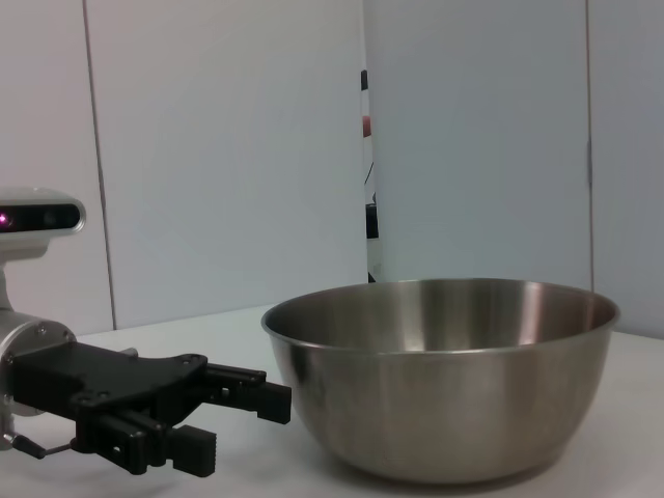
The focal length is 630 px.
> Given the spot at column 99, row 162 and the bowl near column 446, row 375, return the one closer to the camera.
the bowl near column 446, row 375
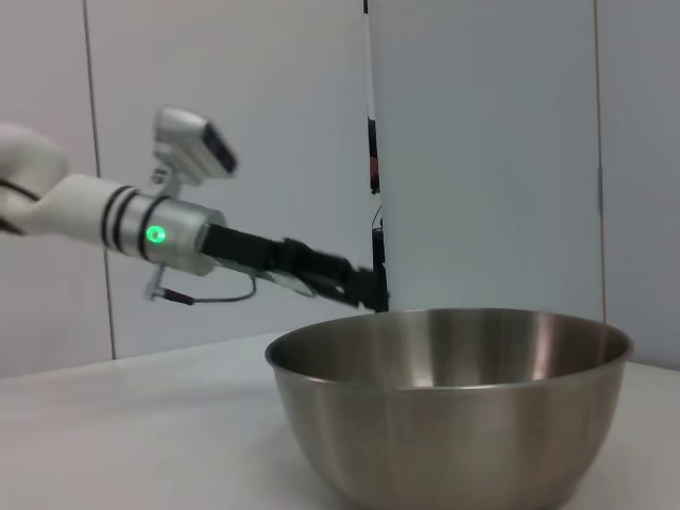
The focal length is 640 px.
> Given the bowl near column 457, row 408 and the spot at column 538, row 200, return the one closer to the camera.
the bowl near column 457, row 408
